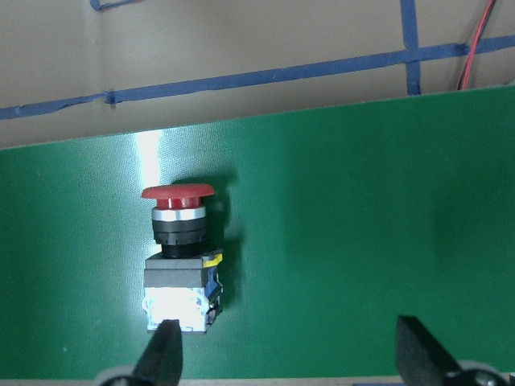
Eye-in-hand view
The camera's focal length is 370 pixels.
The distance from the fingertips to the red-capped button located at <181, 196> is 9 cm.
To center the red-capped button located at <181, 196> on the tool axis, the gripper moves 5 cm to the left and 5 cm up.
